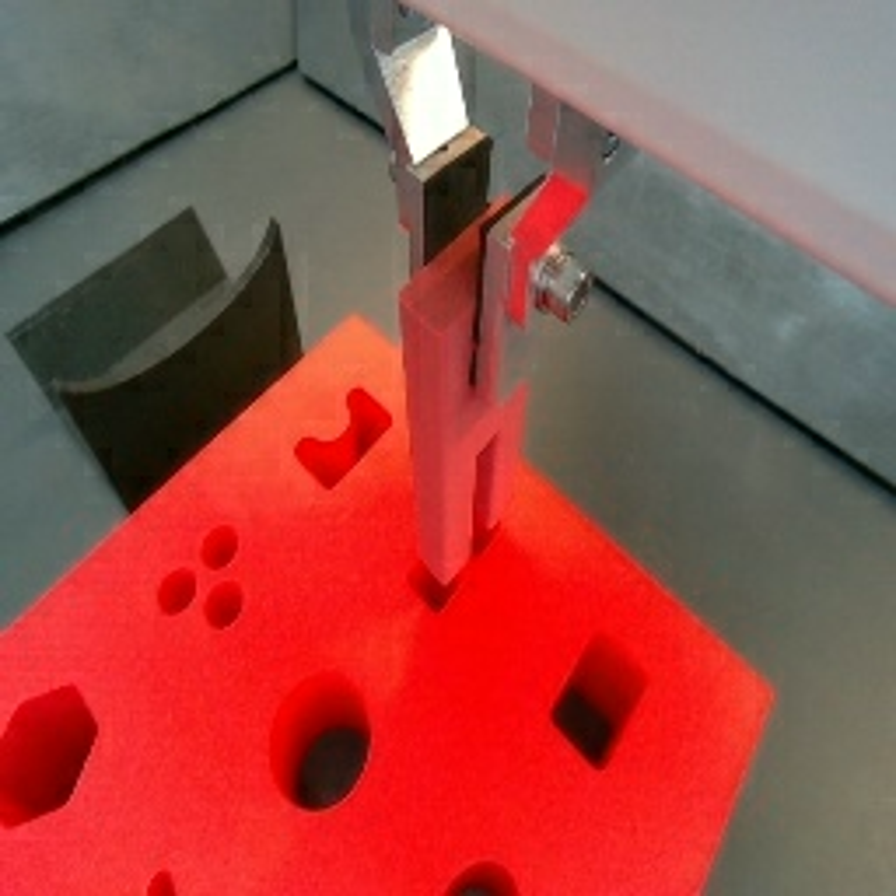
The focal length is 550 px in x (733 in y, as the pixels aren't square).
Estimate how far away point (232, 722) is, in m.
0.191
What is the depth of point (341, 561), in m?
0.221
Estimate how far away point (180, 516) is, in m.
0.229
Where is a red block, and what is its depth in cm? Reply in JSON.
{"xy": [169, 712], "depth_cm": 19.3}
